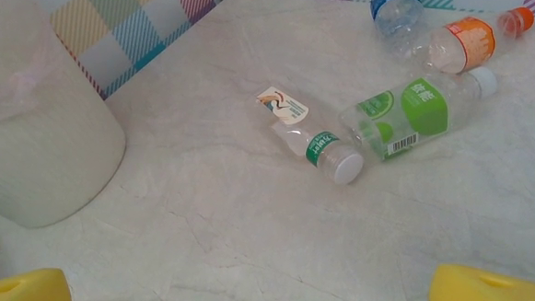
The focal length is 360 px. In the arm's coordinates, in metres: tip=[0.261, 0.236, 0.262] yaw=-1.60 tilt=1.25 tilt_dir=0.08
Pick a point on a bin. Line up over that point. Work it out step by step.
Bin: at (35, 139)
Going straight down, the gripper lands: below the picture
Offset right in the picture ~ -0.301 m
Offset up in the picture ~ 0.266 m
Picture right, in the arm's axes = (cos(yaw), sin(yaw)) = (cos(-1.60), sin(-1.60)) = (-0.029, -1.000)
Picture up, in the arm's axes = (-sin(yaw), cos(yaw)) = (1.000, -0.029)
Move = offset right * picture right + offset up * picture up = -0.301 * (-0.029, -1.000) + 0.266 * (1.000, -0.029) = (0.275, 0.293) m
New position = tip + move = (0.261, 0.236) + (0.275, 0.293) = (0.536, 0.529) m
Distance to move = sqrt(0.275**2 + 0.293**2) = 0.402 m
Lined up before moving (within 0.02 m)? 0.402 >= 0.02, so no
